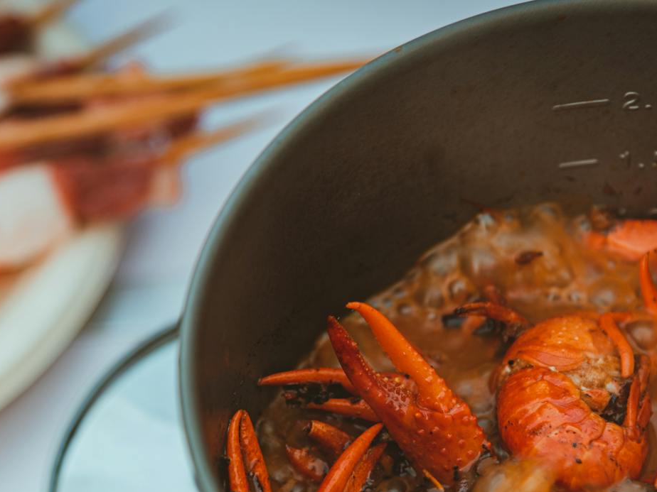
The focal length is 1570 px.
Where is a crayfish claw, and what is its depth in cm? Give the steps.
Pixel: (410, 398)
Edges: (330, 316), (467, 466)
Span in pixels = √((467 − 330)² + (466 − 316)²) = 203 px
Real span ≈ 3.8 cm
Depth = focal length × real span ÷ span in pixels = 1570 × 3.8 ÷ 203 = 29.4 cm
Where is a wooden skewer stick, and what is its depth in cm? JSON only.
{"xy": [124, 113], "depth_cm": 41.5}
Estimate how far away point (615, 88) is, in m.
0.32
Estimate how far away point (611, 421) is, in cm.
31.6
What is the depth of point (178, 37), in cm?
48.1
